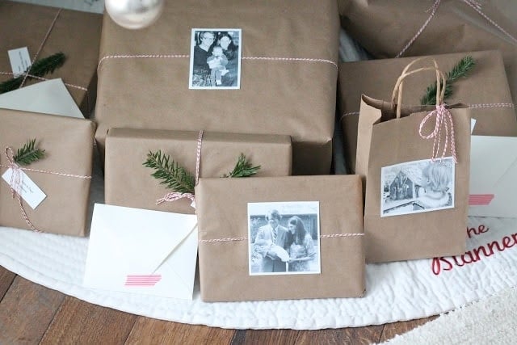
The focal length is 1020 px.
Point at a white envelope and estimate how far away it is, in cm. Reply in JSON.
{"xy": [141, 251], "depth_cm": 141.9}
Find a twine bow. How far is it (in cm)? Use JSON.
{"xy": [18, 185], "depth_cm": 146.8}
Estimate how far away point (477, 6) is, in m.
1.60
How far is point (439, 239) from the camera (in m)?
1.44
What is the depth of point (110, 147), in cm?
143.5
